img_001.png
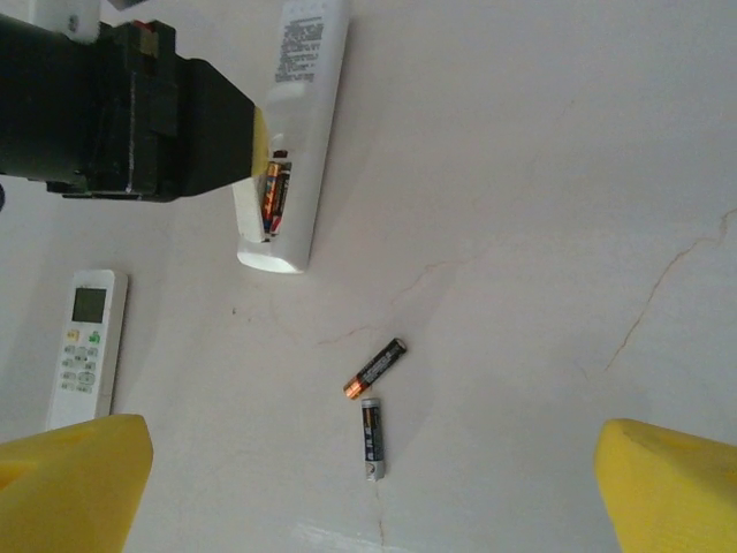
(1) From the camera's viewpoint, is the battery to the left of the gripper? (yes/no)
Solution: No
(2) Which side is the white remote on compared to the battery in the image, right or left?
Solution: Left
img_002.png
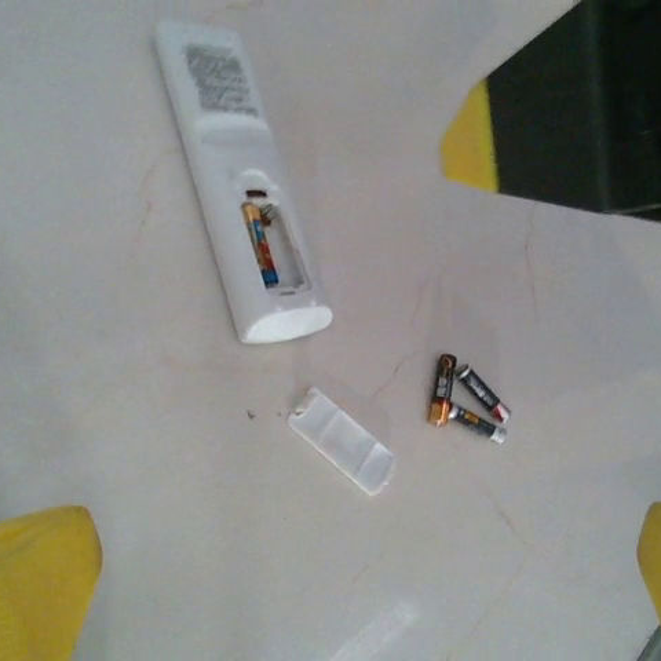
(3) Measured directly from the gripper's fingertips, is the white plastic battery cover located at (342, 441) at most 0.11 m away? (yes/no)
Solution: No
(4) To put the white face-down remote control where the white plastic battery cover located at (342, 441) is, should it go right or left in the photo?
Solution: Right
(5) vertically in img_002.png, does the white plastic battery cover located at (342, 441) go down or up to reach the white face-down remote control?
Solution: Up
